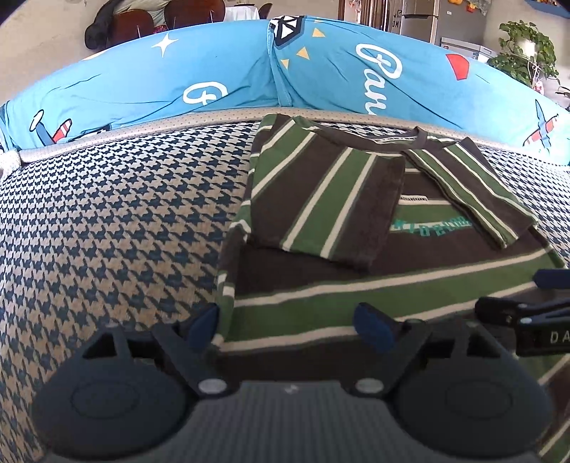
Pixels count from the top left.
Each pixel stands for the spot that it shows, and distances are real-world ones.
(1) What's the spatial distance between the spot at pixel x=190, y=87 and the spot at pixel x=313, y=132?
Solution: 233 mm.
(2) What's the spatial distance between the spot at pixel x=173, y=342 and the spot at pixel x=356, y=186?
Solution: 217 mm.
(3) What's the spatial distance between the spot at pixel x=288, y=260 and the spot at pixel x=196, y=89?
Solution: 349 mm.
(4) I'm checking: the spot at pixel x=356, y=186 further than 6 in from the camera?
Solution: Yep.
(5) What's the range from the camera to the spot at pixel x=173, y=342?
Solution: 77 mm.
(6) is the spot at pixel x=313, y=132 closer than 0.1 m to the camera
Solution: Nope.
